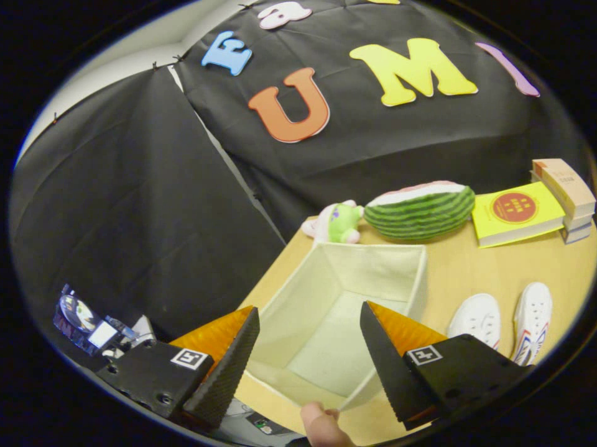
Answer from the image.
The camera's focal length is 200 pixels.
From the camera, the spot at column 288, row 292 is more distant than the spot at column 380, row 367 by 235 millimeters.
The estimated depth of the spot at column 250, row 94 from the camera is 623 millimeters.
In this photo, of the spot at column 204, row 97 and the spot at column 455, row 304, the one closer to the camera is the spot at column 455, row 304.
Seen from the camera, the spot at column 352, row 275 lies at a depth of 368 millimeters.
